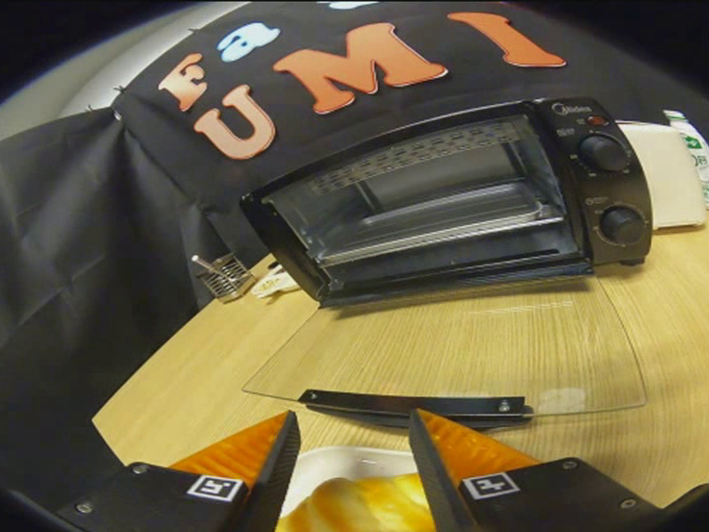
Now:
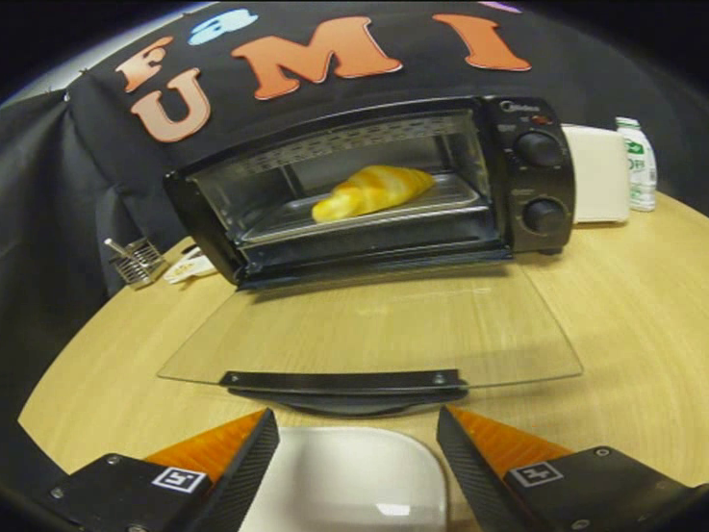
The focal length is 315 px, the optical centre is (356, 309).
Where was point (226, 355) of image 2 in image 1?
[305, 370]
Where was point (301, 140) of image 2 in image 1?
[369, 156]
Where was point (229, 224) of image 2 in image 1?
[309, 243]
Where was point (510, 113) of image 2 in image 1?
[564, 115]
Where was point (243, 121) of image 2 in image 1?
[310, 136]
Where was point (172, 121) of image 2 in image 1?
[240, 138]
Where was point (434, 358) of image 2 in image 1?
[508, 378]
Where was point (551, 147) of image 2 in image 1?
[615, 150]
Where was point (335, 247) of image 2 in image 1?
[415, 264]
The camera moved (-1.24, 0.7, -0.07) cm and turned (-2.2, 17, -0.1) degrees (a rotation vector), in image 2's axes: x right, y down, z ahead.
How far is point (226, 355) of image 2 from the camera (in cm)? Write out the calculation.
In image 1: (305, 370)
Lens distortion: too large to triangulate
Estimated depth ≈ 28.6 cm
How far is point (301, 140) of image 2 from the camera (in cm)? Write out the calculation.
In image 1: (369, 156)
Lens distortion: too large to triangulate
Estimated depth ≈ 22.3 cm
